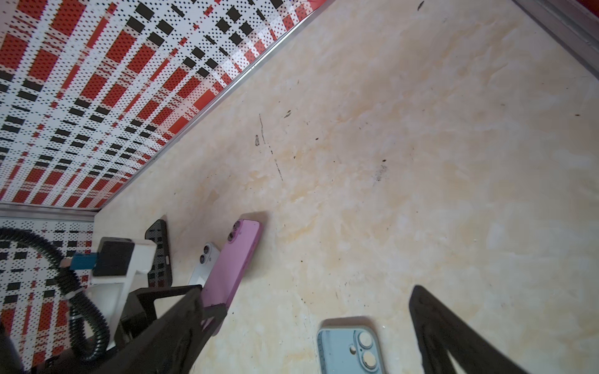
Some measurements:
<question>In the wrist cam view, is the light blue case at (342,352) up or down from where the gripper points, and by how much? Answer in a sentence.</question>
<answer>The gripper's vertical error to the light blue case at (342,352), expressed in its own frame, is 18.9 cm down.</answer>
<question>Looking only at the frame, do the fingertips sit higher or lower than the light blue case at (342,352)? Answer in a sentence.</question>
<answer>In the frame, the fingertips appear higher than the light blue case at (342,352).</answer>
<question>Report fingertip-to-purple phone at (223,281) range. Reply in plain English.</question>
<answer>Straight-line range from the fingertips to the purple phone at (223,281): 24.0 cm.</answer>
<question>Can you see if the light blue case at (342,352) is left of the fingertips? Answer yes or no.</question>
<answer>no</answer>
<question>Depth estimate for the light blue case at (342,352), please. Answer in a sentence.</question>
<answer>The z-distance from the camera to the light blue case at (342,352) is 24.5 cm.</answer>
